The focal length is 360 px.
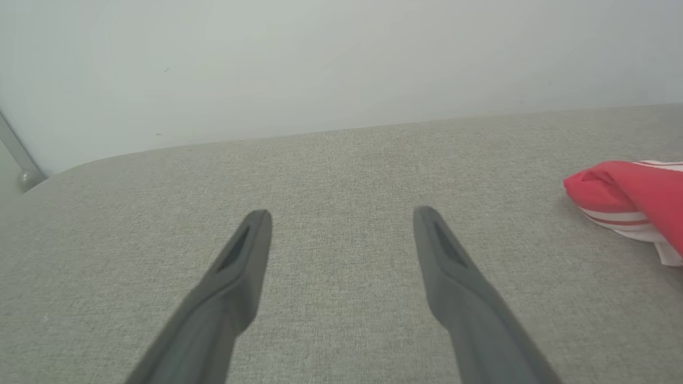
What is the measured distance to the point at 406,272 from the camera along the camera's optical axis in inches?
8.54

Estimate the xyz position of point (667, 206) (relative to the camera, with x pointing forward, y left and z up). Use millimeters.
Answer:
(179, -176, -8)

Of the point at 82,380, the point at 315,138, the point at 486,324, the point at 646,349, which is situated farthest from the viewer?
the point at 315,138

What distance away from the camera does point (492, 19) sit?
1.699ft

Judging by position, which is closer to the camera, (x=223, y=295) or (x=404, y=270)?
(x=223, y=295)

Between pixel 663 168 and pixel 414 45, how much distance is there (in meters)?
0.418

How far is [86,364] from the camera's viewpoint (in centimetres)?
19.8

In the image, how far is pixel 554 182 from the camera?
0.883 ft

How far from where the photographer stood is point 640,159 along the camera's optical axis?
281 millimetres

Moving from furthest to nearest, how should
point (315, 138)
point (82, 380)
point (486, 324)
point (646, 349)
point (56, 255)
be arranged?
point (315, 138) > point (56, 255) > point (82, 380) > point (646, 349) > point (486, 324)

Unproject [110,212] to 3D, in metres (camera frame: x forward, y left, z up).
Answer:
(0.326, 0.207, -0.018)

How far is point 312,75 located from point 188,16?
0.201 m

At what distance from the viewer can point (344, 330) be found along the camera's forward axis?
0.192 meters

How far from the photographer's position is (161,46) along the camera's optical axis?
0.573 meters

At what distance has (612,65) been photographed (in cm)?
54.1

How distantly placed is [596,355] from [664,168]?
4.73 inches

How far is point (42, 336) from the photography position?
219 mm

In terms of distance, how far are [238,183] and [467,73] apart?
419 millimetres

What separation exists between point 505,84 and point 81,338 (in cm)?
61.4

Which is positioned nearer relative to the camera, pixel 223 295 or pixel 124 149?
pixel 223 295

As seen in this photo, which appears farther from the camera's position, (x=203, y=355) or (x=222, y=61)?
(x=222, y=61)

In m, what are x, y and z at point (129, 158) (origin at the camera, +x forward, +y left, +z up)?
(0.437, 0.253, 0.040)

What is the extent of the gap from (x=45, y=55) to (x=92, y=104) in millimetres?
98
